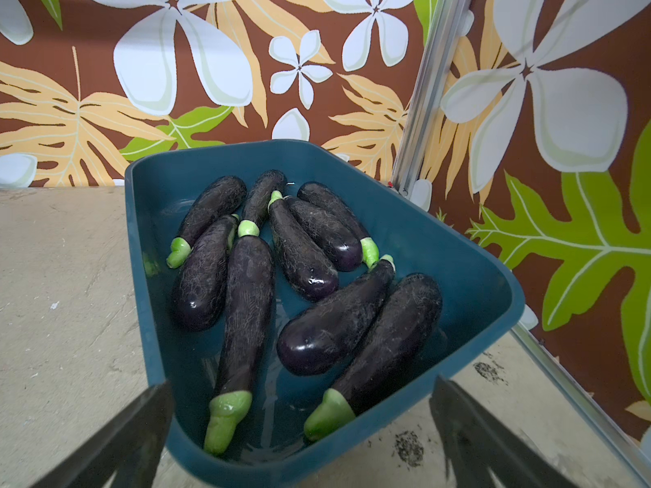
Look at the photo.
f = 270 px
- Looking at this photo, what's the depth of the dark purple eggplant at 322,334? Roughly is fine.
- 8 in.
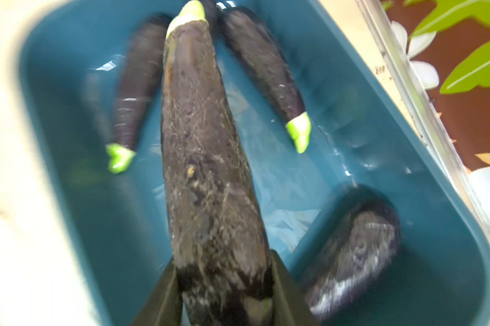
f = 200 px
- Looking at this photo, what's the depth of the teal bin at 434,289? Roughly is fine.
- 6 in.
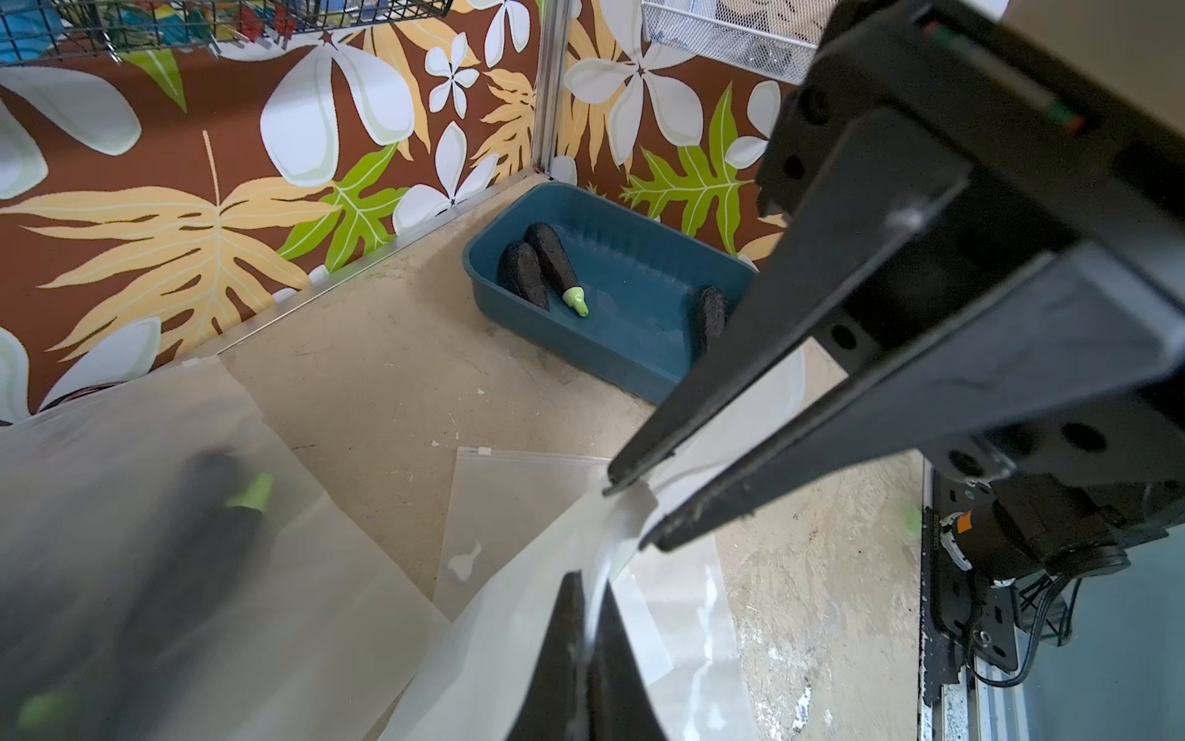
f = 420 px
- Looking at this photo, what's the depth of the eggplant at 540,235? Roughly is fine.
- 22 in.
